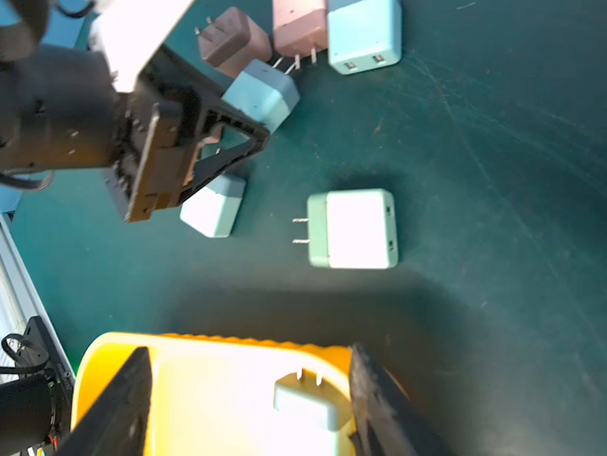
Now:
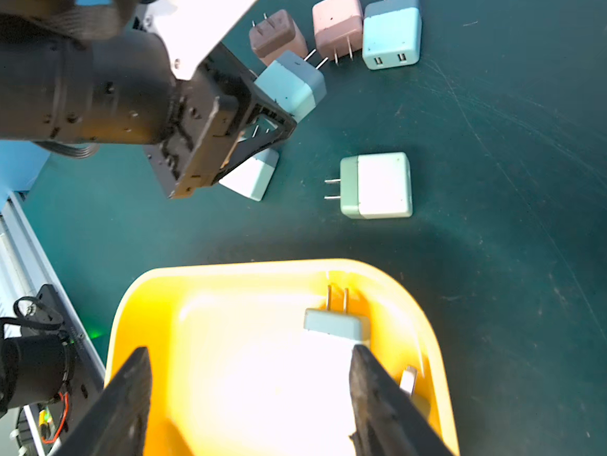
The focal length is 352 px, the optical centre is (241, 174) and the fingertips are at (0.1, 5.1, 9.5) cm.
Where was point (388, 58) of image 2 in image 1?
[361, 61]
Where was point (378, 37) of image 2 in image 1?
[346, 37]
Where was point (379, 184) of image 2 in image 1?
[354, 232]
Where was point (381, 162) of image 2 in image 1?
[355, 201]
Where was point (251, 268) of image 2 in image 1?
[208, 343]
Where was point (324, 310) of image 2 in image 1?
[295, 389]
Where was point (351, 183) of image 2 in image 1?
[319, 230]
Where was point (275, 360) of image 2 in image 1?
[251, 430]
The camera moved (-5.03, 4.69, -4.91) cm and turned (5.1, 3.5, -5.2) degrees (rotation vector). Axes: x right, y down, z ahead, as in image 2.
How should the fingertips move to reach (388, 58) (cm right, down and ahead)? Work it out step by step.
In image 1: (361, 61)
Lens distortion: small
Without the rotation = (361, 61) rotated by (-5.1, -3.5, 5.2) degrees = (343, 106)
Parallax in y = 106 − 58 = 48 px
Pixels from centre = 106 − 174 = -68 px
Depth = (focal length × move down − pixels from centre × move ahead) ÷ parallax = (352 × 4.69 − (-68) × (-4.91)) ÷ 48 = (1650.88 − 333.88) ÷ 48 = 1317 ÷ 48 = 27.4 cm
Right of the camera ≈ 11.5 cm
Down from the camera ≈ -8.4 cm
Offset = (right, down, depth) − fingertips = (11.5, -8.4, 27.4) − (0.1, 5.1, 9.5) = (11.4, -13.5, 17.9) cm
If I closed now, would that point be between the fingertips? no
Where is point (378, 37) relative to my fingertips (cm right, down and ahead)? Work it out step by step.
In image 1: (346, 37)
Lens distortion: small
Without the rotation = (346, 37) rotated by (-5.1, -3.5, 5.2) degrees = (330, 82)
Parallax in x = 330 − 378 = -48 px
Pixels from centre = 330 − 241 = 89 px
Depth = (focal length × move right − pixels from centre × move ahead) ÷ parallax = (352 × (-5.03) − 89 × (-4.91)) ÷ (-48) = (-1770.56 − (-436.99)) ÷ (-48) = -1333.57 ÷ (-48) = 27.8 cm
Right of the camera ≈ 10.8 cm
Down from the camera ≈ -10.0 cm
Offset = (right, down, depth) − fingertips = (10.8, -10.0, 27.8) − (0.1, 5.1, 9.5) = (10.7, -15.1, 18.3) cm
If I closed now, would that point be between the fingertips? no
